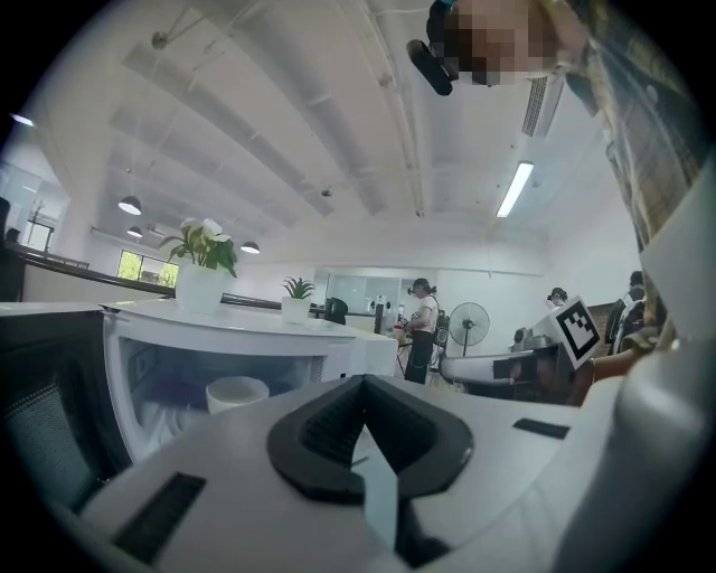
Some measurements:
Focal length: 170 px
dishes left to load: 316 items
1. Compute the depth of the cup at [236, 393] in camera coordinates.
0.21 meters
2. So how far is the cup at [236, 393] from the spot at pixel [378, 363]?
0.24 meters
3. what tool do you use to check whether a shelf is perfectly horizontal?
a spirit level
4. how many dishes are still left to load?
316 items
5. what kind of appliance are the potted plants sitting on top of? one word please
microwave
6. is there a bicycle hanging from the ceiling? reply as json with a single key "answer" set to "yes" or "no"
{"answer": "no"}
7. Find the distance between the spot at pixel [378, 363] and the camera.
0.27 meters
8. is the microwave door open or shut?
it's open
